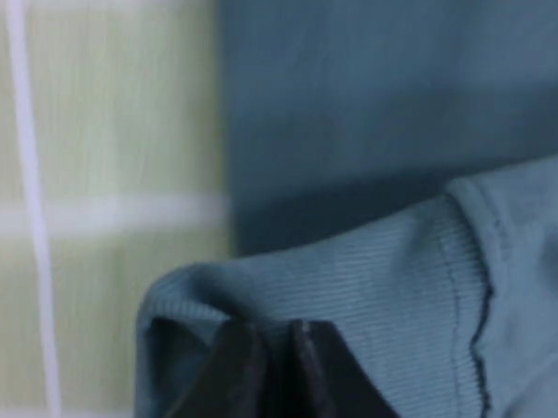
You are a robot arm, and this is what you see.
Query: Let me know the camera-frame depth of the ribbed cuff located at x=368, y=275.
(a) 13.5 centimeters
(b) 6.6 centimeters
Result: a
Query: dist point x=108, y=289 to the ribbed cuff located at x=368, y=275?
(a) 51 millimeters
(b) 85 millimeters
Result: a
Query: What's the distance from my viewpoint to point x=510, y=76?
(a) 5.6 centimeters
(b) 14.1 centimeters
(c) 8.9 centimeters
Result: b
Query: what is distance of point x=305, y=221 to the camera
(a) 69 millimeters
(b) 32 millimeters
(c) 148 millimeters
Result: c
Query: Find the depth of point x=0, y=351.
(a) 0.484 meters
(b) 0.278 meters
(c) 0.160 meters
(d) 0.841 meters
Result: c
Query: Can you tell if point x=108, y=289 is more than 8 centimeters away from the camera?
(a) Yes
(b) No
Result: a
